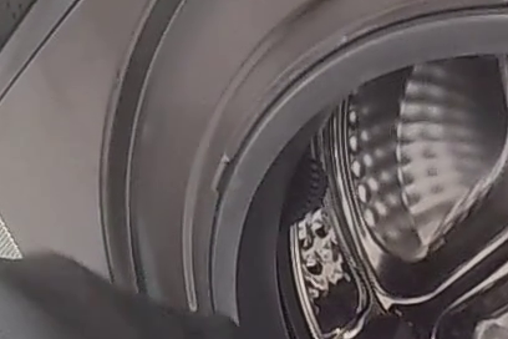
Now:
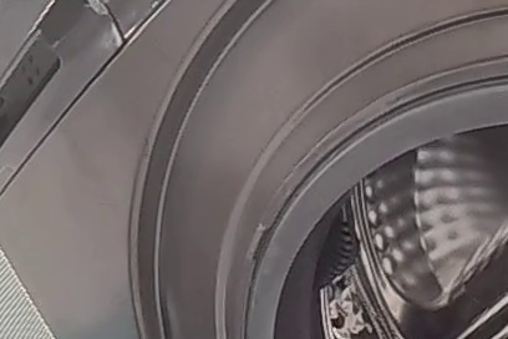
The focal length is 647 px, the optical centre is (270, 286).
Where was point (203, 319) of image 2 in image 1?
[172, 253]
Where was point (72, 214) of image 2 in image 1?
[48, 147]
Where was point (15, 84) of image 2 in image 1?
out of view
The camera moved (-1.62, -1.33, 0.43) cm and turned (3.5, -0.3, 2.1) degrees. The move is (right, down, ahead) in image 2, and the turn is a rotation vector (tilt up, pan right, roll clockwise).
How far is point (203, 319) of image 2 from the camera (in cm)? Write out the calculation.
Same point in image 1: (172, 253)
Lens distortion: small
With the camera's turn undone = (172, 253) rotated by (-3.5, 0.3, -2.1) degrees = (175, 296)
Parallax in x = 175 − 203 = -28 px
Pixels from centre = 175 − 270 = -95 px
Depth = (focal length × move right − pixels from centre × move ahead) ÷ parallax = (647 × (-1.62) − (-95) × 0.43) ÷ (-28) = (-1048.14 − (-40.85)) ÷ (-28) = -1007.29 ÷ (-28) = 36.0 cm
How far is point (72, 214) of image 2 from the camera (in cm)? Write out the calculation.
Same point in image 1: (48, 147)
Lens distortion: too large to triangulate
Estimated depth ≈ 36.7 cm
